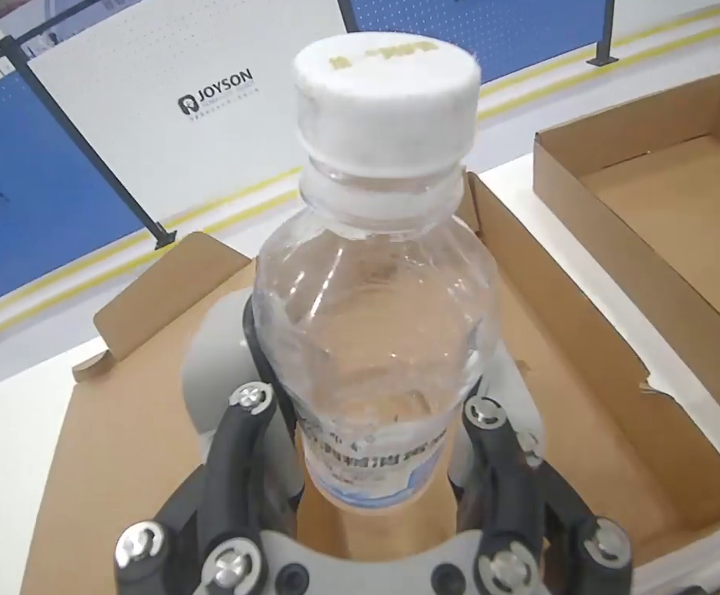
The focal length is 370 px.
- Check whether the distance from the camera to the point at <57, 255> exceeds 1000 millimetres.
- Yes
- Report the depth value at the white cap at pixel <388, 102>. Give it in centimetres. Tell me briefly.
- The z-distance from the camera to the white cap at pixel <388, 102> is 6.1 centimetres.
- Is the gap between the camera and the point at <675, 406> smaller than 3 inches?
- No
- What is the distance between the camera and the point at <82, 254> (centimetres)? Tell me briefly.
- In camera coordinates, the point at <82, 254> has a depth of 237.0 centimetres.
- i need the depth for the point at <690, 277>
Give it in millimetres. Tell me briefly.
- The point at <690, 277> is at a depth of 283 millimetres.
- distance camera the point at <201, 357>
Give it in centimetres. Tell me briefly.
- Seen from the camera, the point at <201, 357> lies at a depth of 10.6 centimetres.
